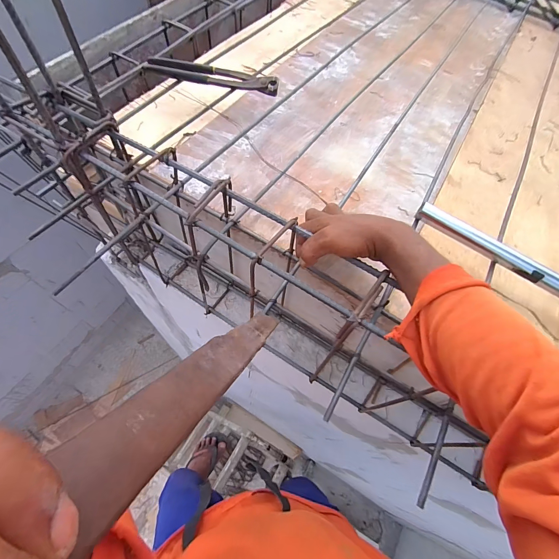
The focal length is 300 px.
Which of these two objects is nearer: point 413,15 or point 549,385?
point 549,385

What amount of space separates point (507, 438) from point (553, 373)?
5.7 cm

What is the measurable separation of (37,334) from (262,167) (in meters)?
2.096

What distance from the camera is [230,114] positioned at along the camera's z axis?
534 mm

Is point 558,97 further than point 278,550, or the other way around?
point 558,97

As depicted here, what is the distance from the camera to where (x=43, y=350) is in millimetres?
1956

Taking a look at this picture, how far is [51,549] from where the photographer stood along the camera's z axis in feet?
0.218

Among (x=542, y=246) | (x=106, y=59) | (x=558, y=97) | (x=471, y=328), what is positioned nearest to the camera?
(x=471, y=328)

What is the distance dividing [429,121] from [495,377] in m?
0.545

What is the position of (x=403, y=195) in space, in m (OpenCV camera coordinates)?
(0.207, -0.141, 0.499)

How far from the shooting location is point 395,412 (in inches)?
21.11

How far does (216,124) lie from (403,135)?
13.60 inches

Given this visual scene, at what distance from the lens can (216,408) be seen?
2.084 metres

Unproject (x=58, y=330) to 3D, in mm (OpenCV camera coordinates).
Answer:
(-1492, 343, 2023)

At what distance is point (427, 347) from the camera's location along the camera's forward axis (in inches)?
10.84

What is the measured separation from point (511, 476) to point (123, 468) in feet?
0.807

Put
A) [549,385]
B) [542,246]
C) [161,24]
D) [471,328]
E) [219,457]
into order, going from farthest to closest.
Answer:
1. [219,457]
2. [161,24]
3. [542,246]
4. [471,328]
5. [549,385]

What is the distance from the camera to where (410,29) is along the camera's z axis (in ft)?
2.434

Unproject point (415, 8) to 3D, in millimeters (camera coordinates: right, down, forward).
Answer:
(351, -698, 771)

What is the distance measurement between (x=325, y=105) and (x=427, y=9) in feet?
1.671

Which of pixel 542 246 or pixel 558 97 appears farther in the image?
pixel 558 97

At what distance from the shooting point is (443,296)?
10.54 inches

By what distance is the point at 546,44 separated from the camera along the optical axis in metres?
0.752
